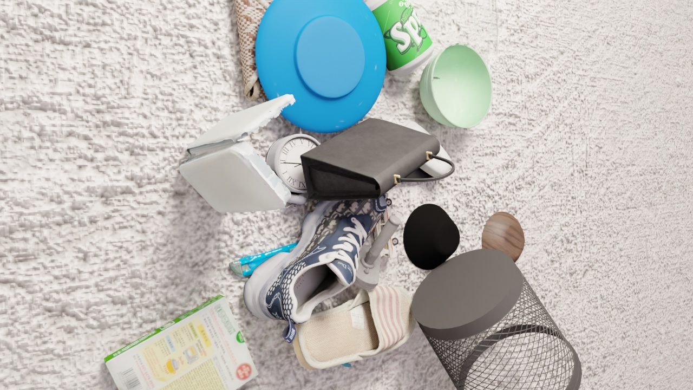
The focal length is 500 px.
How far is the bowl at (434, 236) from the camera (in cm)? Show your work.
Edge pixels: (430, 203), (430, 270)
Physical span across the line of sight ≈ 12.1 cm
Apparent span = 270 - 203 = 67 px
Depth = focal length · physical span / apparent span = 500 · 12.1 / 67 = 90.3 cm
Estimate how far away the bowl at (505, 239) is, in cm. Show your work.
Edge pixels: (484, 226), (524, 242)
Physical span across the line of sight ≈ 9.0 cm
Apparent span = √((524 - 484)² + (242 - 226)²) = 43 px
Depth = focal length · physical span / apparent span = 500 · 9.0 / 43 = 104.7 cm
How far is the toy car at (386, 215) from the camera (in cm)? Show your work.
Edge pixels: (385, 194), (396, 252)
Physical span across the line of sight ≈ 10.1 cm
Apparent span = √((396 - 385)² + (252 - 194)²) = 59 px
Depth = focal length · physical span / apparent span = 500 · 10.1 / 59 = 85.6 cm
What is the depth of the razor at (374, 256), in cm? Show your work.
Edge pixels: (393, 214), (364, 289)
Physical span across the line of sight ≈ 12.6 cm
Apparent span = √((393 - 364)² + (289 - 214)²) = 80 px
Depth = focal length · physical span / apparent span = 500 · 12.6 / 80 = 78.8 cm
